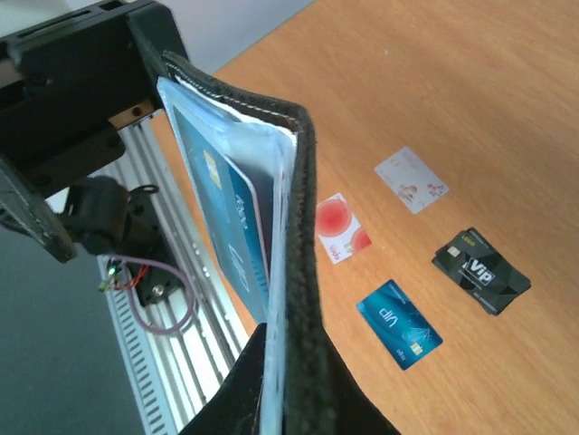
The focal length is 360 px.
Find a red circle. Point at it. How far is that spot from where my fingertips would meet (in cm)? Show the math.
Where the fingertips would meet: at (289, 341), depth ≈ 9.5 cm
Red circle: at (335, 215), depth ≈ 47.0 cm
Forward = object depth - fingertip depth = 47.0 - 9.5 = 37.5 cm
Right of the fingertips ≈ 6.3 cm
Down from the fingertips ≈ -3.3 cm
Distance = sqrt(forward^2 + right^2 + down^2) = sqrt(37.5^2 + 6.3^2 + (-3.3)^2) = 38.2 cm
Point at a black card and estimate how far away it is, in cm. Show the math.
Location: (467, 258)
Edges: (464, 289), (498, 253)
Size in pixels = sqrt((498 - 464)^2 + (289 - 253)^2) = 50 px
True size ≈ 5.5 cm
Distance = focal length * true size / size in pixels = 360 * 5.5 / 50 = 39.6 cm
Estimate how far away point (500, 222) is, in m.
0.40
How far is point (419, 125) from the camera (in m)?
0.48
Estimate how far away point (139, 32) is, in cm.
16.0
